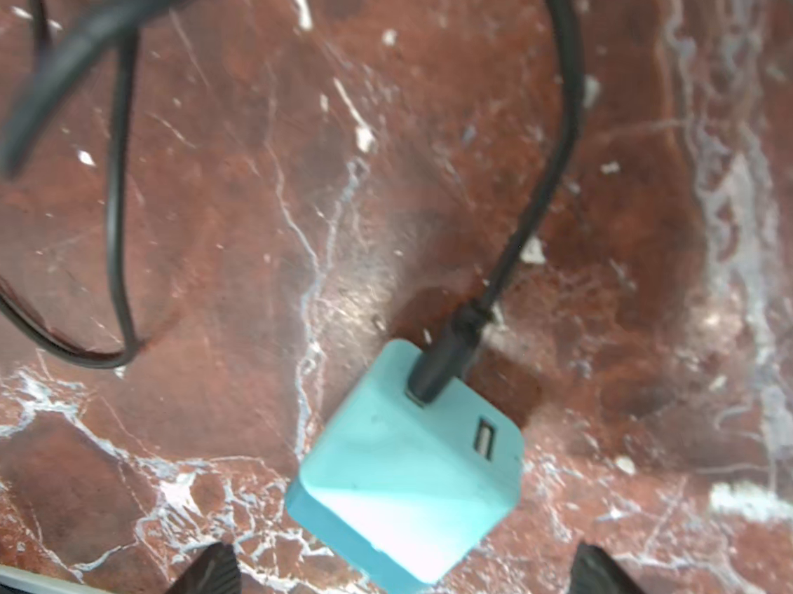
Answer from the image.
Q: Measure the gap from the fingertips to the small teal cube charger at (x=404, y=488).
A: 1.4 centimetres
